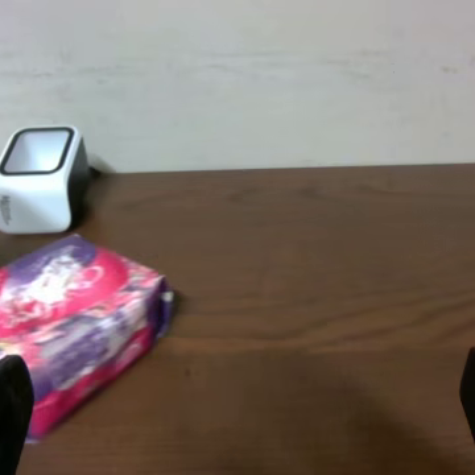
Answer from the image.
Operator: Without any mirroring error, which side of the gripper does the purple-pink pack show up on in the camera image, left or right?
Robot: Left
Operator: Turning the camera which way, left or right, would fail to move the purple-pink pack toward the centre of the frame?
Robot: Right
